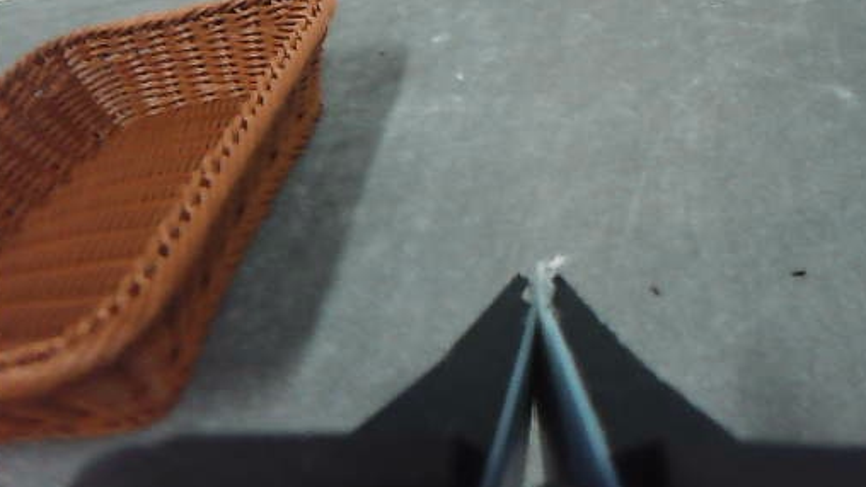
end effector lateral offset to the basket at column 144, row 179: left by 21.8 centimeters
